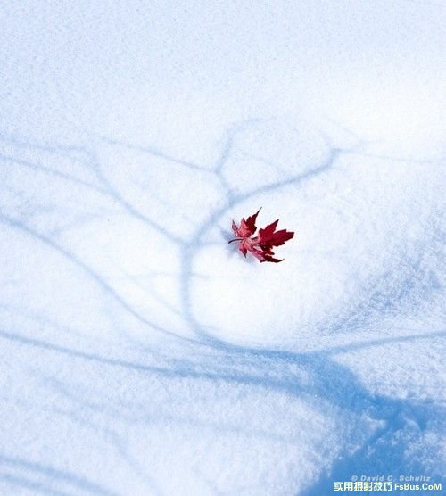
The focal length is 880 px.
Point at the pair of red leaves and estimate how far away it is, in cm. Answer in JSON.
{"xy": [260, 239], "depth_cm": 116.5}
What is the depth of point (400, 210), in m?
1.218
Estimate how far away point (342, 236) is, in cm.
119.3
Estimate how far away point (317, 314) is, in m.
1.106
